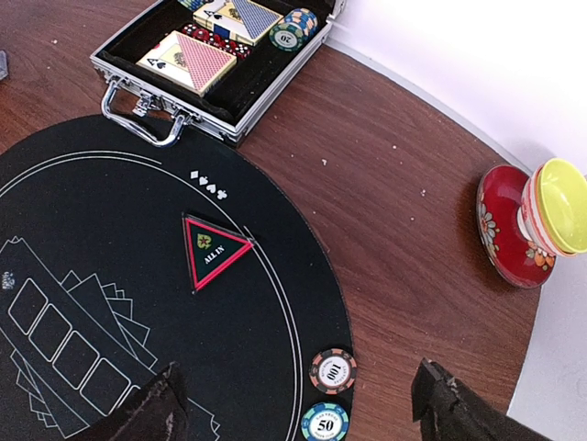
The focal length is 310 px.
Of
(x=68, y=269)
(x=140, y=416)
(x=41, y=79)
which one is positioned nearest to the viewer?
(x=140, y=416)

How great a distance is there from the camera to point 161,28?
29.9 cm

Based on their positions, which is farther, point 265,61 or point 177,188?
point 265,61

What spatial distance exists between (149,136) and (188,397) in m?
0.23

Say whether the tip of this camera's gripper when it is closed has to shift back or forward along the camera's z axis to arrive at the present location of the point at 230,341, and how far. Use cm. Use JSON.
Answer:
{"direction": "forward", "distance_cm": 14.4}

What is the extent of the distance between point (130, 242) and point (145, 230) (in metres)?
0.02

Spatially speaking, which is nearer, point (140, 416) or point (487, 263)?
point (140, 416)

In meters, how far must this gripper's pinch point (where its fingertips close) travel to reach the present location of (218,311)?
0.17

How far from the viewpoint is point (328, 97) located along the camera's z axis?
1.085 ft

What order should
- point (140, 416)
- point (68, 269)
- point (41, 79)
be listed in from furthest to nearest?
point (41, 79) → point (68, 269) → point (140, 416)

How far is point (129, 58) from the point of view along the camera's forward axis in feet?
0.91

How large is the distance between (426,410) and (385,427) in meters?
0.21

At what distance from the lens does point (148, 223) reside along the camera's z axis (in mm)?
252

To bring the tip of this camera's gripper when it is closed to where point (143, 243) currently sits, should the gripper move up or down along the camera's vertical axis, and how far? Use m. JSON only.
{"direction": "up", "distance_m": 0.032}

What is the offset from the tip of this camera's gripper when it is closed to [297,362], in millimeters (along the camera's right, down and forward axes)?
(-2, 66, 148)

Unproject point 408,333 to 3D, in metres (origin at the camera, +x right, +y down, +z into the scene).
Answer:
(0.104, 0.109, 0.267)

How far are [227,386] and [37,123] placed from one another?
345mm

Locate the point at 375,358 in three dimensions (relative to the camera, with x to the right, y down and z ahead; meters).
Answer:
(0.070, 0.127, 0.255)

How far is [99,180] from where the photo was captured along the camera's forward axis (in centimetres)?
25.4

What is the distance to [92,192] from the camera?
0.816 ft

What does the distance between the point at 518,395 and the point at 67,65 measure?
687 millimetres

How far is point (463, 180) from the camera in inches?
13.13

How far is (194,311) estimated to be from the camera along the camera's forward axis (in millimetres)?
238

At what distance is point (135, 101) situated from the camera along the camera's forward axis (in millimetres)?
287

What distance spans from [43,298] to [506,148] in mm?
596

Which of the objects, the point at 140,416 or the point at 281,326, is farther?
the point at 281,326

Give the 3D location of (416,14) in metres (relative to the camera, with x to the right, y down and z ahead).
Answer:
(0.137, -0.235, 0.289)
